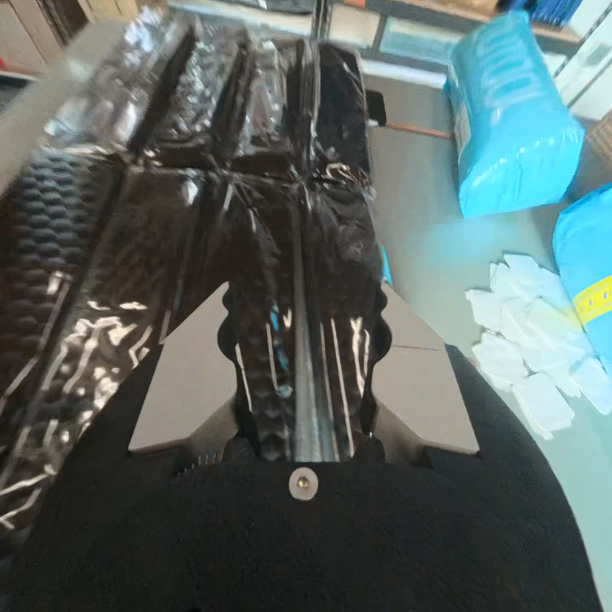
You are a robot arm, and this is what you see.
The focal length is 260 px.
Distance of point <521, 173> from camera < 20 cm? (Y/N)
N
Estimate depth: point <72, 346>. No need to be exact.
The depth of point <72, 346> is 20 cm.
Now find how far point <491, 107> is from point <209, 428>. No need to be exact.
distance from point <209, 428> to point <491, 107> is roughly 46 cm
